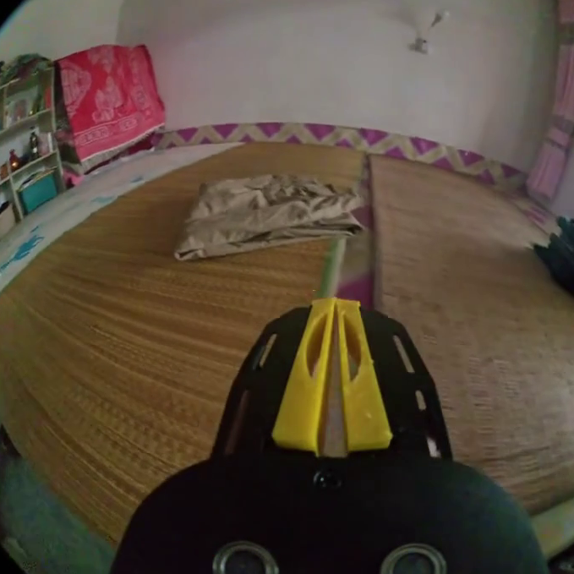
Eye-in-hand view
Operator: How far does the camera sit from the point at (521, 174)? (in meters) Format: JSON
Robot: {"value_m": 1.330}
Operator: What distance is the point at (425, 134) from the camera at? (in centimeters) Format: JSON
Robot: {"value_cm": 151.1}
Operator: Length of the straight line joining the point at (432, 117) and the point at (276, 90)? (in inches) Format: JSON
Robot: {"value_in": 51.0}
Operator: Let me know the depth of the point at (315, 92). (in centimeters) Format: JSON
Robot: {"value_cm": 153.9}
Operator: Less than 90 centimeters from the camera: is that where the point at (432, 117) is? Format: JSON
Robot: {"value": false}
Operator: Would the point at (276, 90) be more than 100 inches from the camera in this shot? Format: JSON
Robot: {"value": false}
